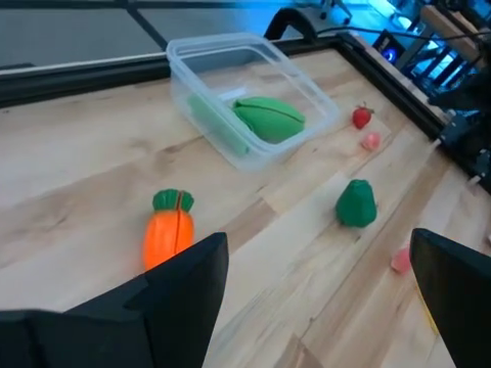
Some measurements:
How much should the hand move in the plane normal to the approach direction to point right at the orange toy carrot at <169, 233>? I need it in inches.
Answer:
left by 4.0; down by 2.6
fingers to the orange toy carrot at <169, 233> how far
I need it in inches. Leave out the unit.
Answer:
7.1
